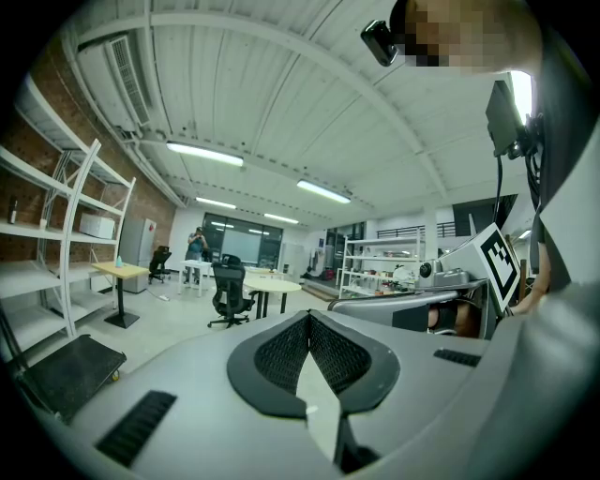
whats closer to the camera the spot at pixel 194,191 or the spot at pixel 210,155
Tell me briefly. The closer one is the spot at pixel 210,155.
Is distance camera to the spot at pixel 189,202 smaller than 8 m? Yes
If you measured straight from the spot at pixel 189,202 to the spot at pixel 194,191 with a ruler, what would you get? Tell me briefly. Looks like 1.19 m.
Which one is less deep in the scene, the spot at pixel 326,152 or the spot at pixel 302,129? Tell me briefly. The spot at pixel 302,129 is nearer.
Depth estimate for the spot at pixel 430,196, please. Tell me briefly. Depth: 2.58 m.
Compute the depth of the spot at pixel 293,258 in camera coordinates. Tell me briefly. The spot at pixel 293,258 sits about 6.48 m away.
